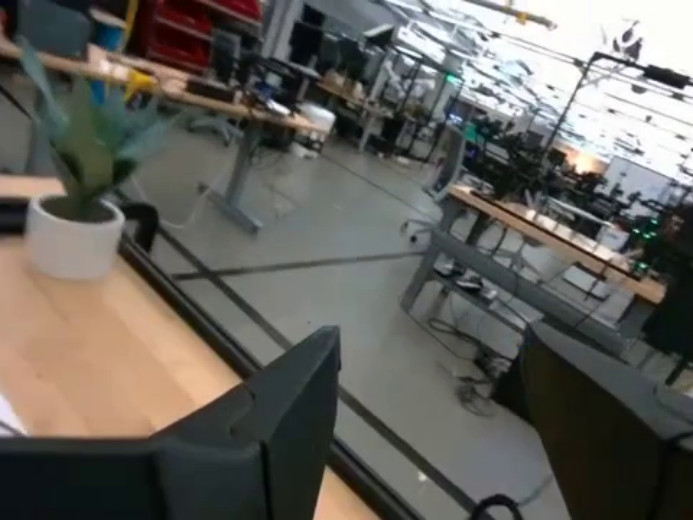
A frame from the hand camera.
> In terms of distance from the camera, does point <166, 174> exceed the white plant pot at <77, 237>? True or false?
True
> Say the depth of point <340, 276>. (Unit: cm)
Around 300.6 centimeters
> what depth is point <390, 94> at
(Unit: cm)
Around 521.6 centimeters
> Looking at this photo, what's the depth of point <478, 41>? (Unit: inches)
Around 186.3 inches
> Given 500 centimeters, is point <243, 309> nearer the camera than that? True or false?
True
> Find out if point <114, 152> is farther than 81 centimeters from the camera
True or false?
False
